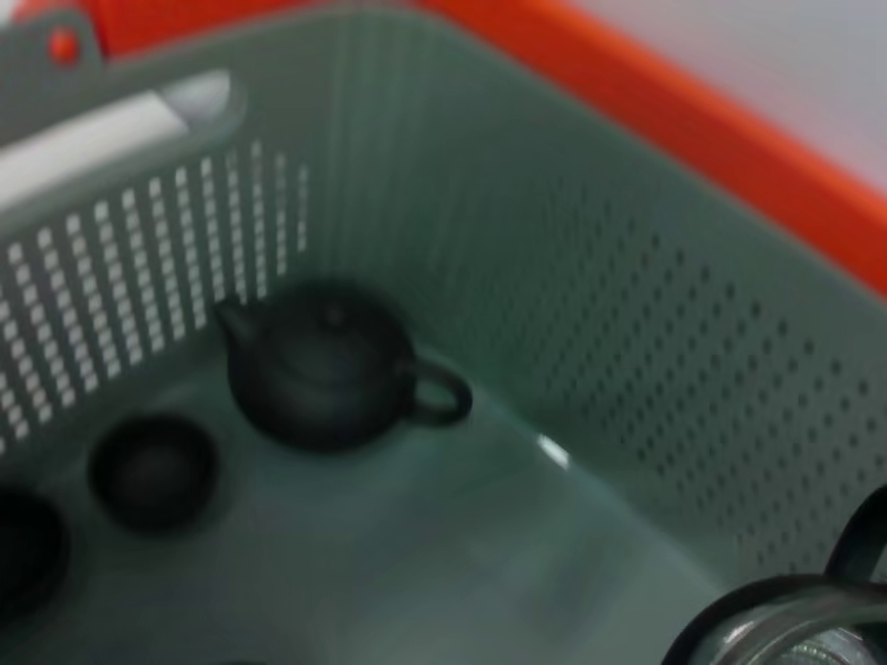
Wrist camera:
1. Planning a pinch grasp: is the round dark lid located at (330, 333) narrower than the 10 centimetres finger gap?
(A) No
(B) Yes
(B) Yes
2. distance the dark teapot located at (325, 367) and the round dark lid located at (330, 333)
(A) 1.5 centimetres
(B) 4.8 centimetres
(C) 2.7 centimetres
(A) 1.5 centimetres
